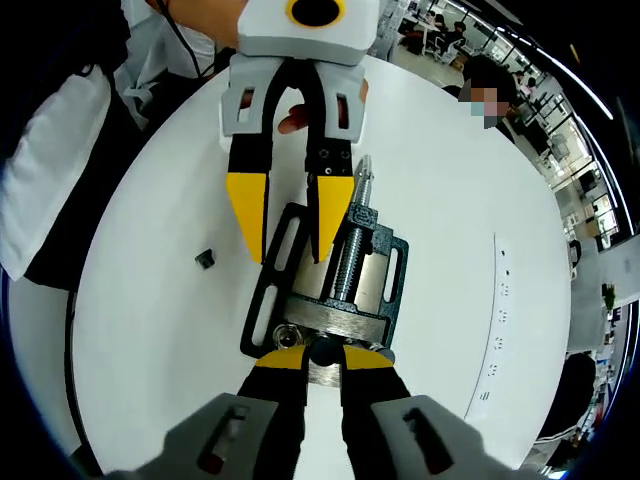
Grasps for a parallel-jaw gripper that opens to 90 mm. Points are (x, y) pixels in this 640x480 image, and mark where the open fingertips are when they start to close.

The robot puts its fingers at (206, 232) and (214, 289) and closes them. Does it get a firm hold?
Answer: Yes

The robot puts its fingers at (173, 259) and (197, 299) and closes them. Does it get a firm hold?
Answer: No

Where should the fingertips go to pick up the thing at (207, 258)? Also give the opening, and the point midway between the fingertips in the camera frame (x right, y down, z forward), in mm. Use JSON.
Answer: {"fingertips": [[200, 246], [216, 276]], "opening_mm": 36, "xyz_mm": [-110, 13, 181]}

